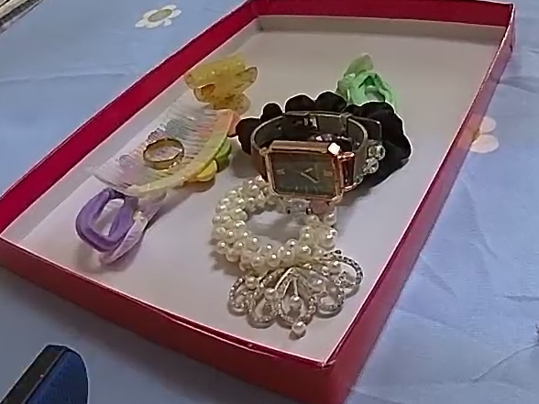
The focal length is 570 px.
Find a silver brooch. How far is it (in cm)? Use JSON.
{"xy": [312, 289], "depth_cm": 21.5}
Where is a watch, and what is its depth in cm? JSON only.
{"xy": [307, 153], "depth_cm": 22.9}
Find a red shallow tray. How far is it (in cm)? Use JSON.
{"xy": [256, 355], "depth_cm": 17.3}
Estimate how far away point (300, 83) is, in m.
0.36
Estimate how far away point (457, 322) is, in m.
0.20
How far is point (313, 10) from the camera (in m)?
0.42
